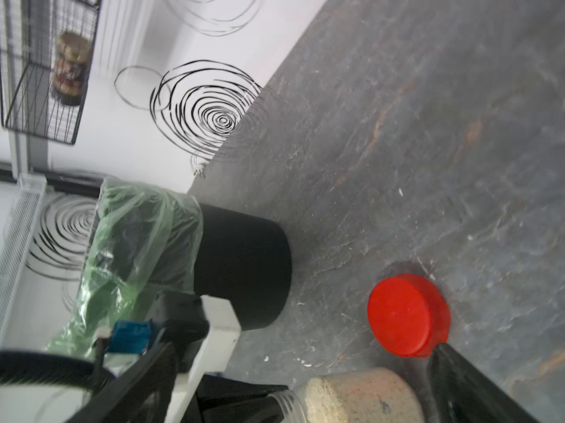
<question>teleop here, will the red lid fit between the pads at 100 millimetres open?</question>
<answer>Yes.</answer>
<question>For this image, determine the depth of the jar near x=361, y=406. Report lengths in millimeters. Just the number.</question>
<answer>212</answer>
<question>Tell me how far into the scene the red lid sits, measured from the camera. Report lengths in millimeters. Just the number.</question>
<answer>236</answer>
